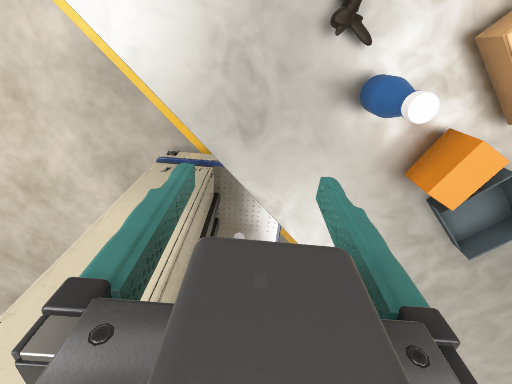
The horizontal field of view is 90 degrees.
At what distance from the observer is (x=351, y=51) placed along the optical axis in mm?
374

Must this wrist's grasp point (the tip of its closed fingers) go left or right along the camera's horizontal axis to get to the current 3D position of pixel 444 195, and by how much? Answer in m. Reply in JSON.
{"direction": "right", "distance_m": 0.293}

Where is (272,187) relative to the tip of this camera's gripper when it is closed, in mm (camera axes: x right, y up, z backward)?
(30, 2, -312)

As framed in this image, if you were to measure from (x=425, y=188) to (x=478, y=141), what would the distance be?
0.092 metres

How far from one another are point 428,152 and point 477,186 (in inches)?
3.41

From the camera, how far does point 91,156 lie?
128.8cm

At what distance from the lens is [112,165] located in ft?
4.297

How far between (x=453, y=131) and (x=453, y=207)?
0.122 meters

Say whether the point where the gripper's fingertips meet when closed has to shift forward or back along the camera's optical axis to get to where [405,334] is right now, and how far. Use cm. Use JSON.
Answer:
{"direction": "back", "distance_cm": 10.9}

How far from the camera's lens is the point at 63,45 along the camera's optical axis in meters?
1.060

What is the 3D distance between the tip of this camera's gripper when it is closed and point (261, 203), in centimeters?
33.0

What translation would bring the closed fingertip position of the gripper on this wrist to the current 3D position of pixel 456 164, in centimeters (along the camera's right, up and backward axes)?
(29.5, 3.4, -20.8)

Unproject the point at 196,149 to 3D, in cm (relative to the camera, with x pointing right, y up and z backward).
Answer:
(-29.4, 21.0, -126.2)

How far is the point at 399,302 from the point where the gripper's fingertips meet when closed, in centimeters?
10.7

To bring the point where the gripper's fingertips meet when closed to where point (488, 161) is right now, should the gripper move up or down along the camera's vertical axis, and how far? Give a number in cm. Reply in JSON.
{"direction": "up", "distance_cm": 3.7}

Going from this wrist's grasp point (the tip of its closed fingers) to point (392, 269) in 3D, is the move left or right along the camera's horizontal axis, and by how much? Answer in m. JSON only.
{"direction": "right", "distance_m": 0.049}

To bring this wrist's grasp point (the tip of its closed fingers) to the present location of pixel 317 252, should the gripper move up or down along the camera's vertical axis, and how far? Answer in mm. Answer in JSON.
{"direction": "down", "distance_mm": 18}

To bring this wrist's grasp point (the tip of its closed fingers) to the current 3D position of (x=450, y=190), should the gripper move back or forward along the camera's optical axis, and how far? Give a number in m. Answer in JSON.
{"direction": "forward", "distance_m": 0.225}

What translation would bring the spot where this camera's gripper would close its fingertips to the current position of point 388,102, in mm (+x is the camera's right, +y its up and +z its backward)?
(169, 108, -159)

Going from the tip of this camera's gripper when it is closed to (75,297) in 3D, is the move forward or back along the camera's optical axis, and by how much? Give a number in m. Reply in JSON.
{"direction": "back", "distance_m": 0.101}
